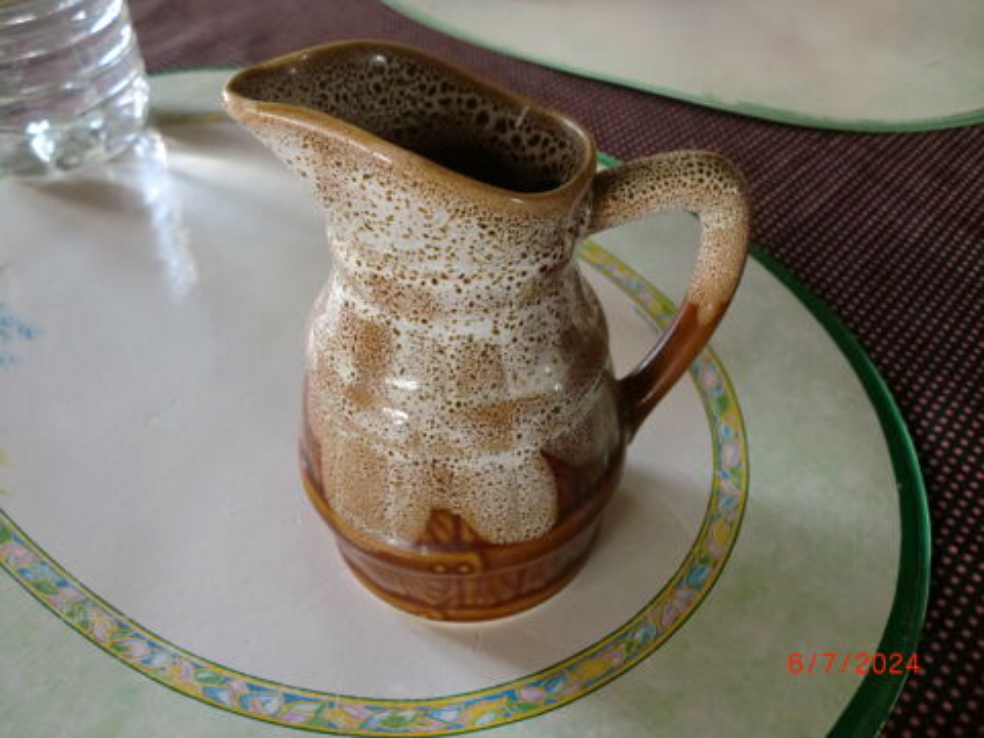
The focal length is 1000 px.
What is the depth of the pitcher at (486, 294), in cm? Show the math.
Edge pixels: (435, 57), (439, 621)
Physical size ≈ 13.0 cm
Apparent size = sqrt((439 - 435)^2 + (621 - 57)^2) = 564 px
Distance from the camera = focal length * physical size / apparent size = 1000 * 13.0 / 564 = 23.0 cm
